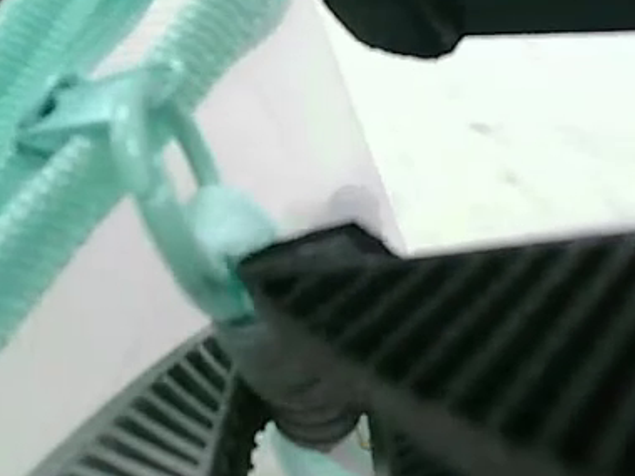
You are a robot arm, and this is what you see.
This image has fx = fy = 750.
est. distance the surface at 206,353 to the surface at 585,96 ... 10 inches
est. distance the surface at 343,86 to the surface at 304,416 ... 11 inches
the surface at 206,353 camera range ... 4 inches
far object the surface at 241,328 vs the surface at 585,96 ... The surface at 585,96
